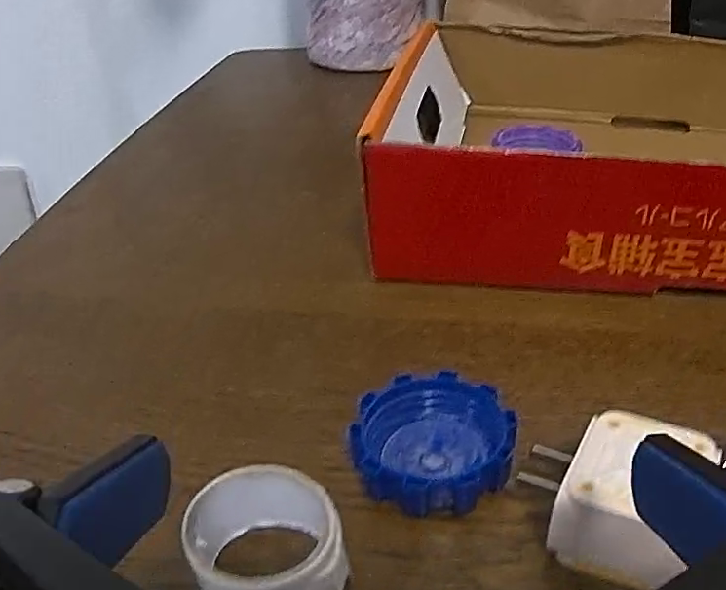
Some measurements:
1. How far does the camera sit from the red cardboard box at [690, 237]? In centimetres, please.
Close to 29.5 cm.
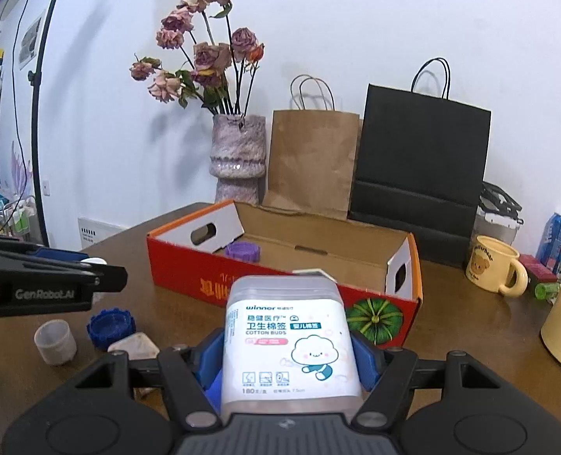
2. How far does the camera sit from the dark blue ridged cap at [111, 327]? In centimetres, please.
Close to 25.6 cm.
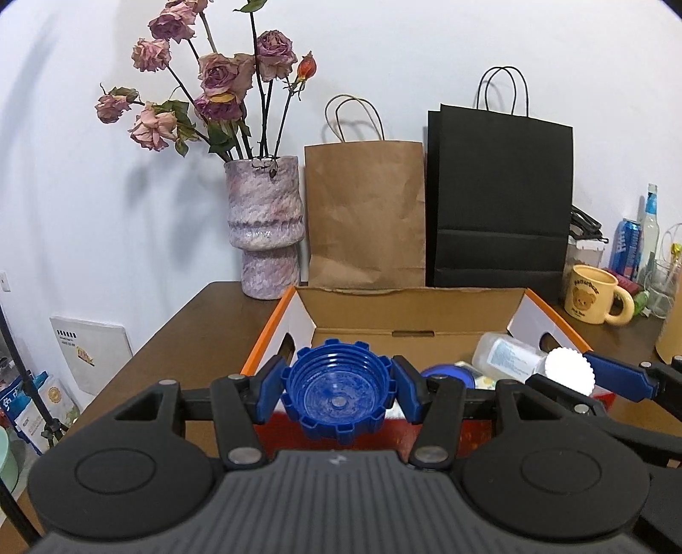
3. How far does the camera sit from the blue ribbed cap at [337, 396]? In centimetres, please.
Close to 13.9 cm.
